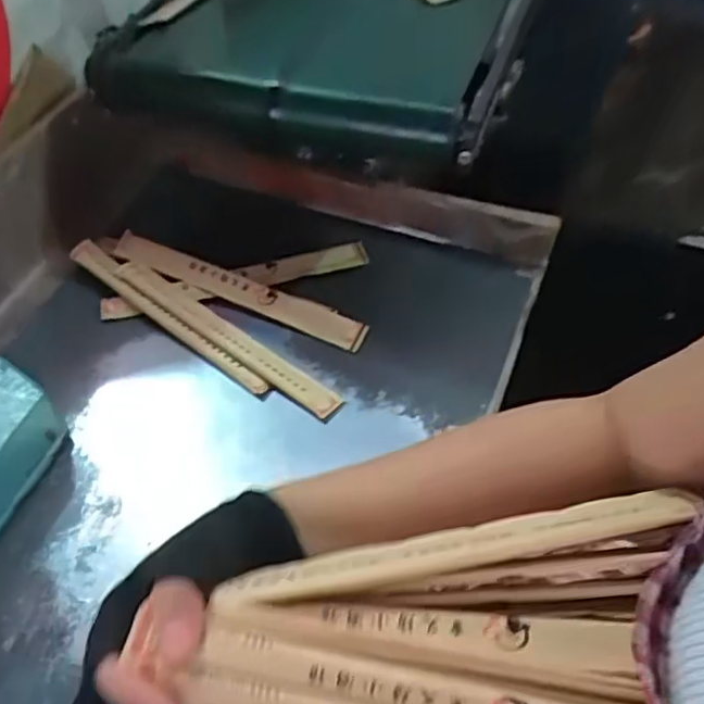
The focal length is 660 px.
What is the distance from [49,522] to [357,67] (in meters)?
0.58

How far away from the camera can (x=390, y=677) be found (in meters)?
0.27

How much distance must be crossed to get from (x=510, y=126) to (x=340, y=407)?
16.61 inches

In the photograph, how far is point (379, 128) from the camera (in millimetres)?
581

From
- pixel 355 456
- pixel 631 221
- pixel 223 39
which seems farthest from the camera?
pixel 631 221

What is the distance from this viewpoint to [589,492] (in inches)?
13.80

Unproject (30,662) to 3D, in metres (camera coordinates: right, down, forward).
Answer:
(-0.216, 0.208, 0.384)

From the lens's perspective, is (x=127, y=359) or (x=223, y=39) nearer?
(x=127, y=359)

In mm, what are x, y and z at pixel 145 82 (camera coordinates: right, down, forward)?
(-186, -227, 613)

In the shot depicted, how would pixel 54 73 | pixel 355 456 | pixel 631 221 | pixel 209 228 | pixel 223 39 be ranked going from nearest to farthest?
pixel 355 456 → pixel 54 73 → pixel 223 39 → pixel 209 228 → pixel 631 221

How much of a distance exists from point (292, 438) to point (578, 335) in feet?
2.11

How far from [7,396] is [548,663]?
1.301 feet

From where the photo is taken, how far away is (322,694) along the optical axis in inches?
10.13

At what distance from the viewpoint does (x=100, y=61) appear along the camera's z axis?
0.60 meters

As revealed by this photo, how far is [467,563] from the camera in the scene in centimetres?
30.6

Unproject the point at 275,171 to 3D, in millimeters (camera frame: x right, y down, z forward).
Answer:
(-85, -173, 713)

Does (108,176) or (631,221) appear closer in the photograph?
(108,176)

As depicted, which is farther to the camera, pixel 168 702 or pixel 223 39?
pixel 223 39

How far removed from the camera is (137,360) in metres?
0.59

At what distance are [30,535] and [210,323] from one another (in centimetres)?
25.0

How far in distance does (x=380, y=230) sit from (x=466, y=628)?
49.9 cm

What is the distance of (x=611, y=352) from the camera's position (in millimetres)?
1094

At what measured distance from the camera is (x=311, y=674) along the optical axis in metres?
0.26
